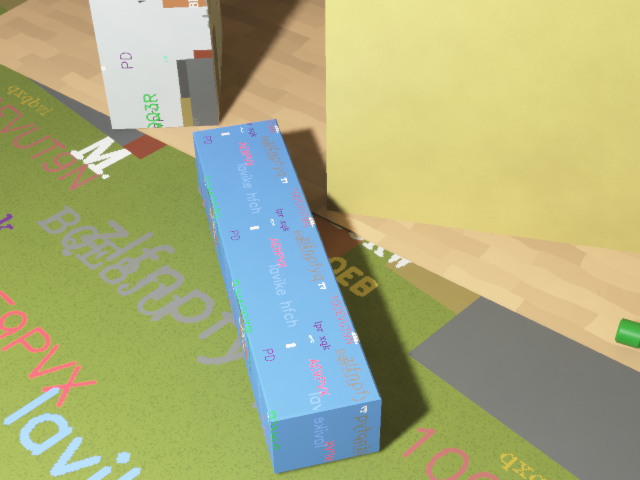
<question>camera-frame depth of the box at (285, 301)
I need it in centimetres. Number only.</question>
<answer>43.5</answer>
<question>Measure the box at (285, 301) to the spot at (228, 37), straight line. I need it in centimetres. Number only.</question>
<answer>27.3</answer>
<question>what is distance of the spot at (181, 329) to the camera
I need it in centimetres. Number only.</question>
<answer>47.4</answer>
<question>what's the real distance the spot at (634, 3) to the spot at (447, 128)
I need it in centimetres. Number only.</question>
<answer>10.2</answer>
